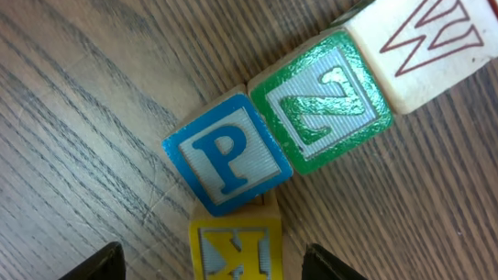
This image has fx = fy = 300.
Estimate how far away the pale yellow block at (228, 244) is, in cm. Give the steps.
True span: about 2.9 cm
Edge pixels: (191, 247), (280, 241)
Span in pixels = sqrt((280 - 191)^2 + (247 - 241)^2) = 89 px
Distance = focal length * true span / span in pixels = 300 * 2.9 / 89 = 9.8 cm
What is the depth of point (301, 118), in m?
0.083
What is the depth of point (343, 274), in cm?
7.0
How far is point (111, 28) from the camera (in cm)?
11.0
